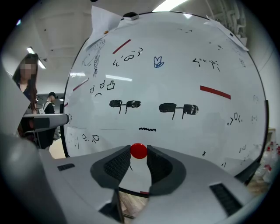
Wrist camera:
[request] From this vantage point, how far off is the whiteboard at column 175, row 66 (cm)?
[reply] 12.1
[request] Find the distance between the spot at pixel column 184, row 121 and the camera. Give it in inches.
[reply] 4.5
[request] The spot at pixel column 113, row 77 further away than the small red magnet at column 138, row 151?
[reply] yep
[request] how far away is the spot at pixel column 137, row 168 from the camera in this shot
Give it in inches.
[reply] 5.2
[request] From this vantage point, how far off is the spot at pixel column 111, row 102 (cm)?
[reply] 15.6
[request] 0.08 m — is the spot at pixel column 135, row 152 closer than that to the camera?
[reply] nope
